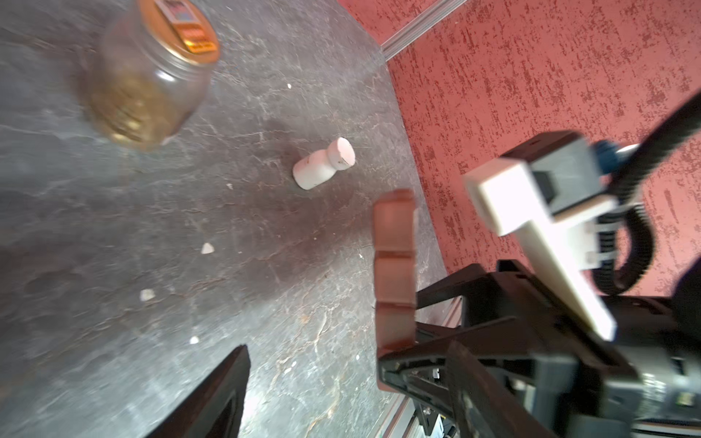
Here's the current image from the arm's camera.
the jar at x=148, y=87 less than 0.12m from the end effector fingertips
Options: No | Yes
=> No
How far the fingers are from the orange lid at x=182, y=26?
Options: 0.169m | 0.105m
=> 0.169m
Is my end effector aligned on the bottle at x=318, y=171 inside 0.02m?
Options: No | Yes
=> No
Tell me the distance from the viewpoint to the bottle at x=318, y=171.
Options: 0.079m | 0.149m | 0.281m
=> 0.281m
